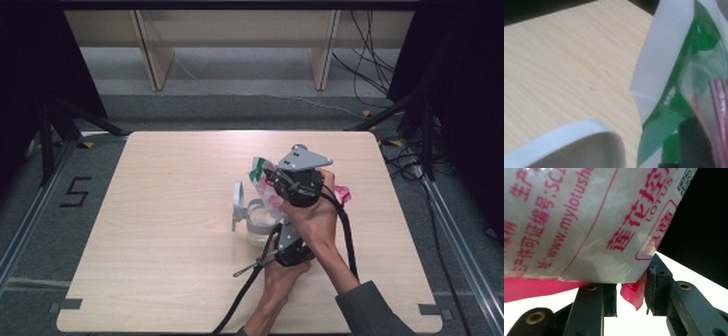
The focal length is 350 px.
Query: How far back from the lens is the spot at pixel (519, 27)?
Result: ~54.2 cm
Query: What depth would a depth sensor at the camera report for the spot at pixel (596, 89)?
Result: ~44.8 cm
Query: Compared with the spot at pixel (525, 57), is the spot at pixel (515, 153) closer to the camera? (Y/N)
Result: Y
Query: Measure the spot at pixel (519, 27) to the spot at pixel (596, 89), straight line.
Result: ~17.2 cm
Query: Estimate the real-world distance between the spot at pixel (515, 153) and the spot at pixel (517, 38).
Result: ~40.0 cm
